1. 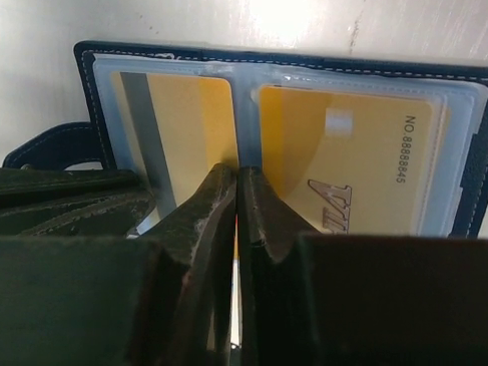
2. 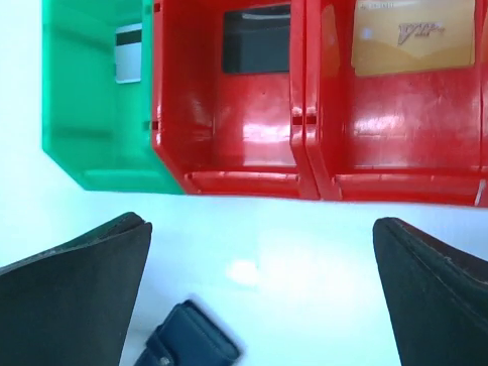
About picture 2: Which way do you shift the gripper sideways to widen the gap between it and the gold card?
left
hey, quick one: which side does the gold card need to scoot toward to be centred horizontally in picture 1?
left
